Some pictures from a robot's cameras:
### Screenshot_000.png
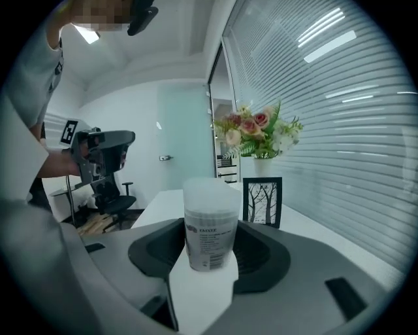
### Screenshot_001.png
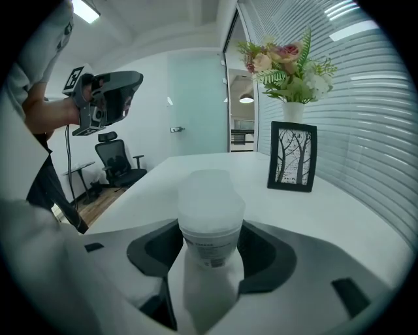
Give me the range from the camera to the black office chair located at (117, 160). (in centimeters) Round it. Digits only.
130
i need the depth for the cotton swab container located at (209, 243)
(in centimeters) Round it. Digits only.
6
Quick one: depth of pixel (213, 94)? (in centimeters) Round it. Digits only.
132
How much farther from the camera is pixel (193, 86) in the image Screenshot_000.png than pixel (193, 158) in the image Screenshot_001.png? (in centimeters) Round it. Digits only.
92
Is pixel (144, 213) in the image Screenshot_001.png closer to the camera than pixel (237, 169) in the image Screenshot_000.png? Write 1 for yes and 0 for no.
1
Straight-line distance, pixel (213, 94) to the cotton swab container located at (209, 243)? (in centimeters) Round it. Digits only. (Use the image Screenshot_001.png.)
174
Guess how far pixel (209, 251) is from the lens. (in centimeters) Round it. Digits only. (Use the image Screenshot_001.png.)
7
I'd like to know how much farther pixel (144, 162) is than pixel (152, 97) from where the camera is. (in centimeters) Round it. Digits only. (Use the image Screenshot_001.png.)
36
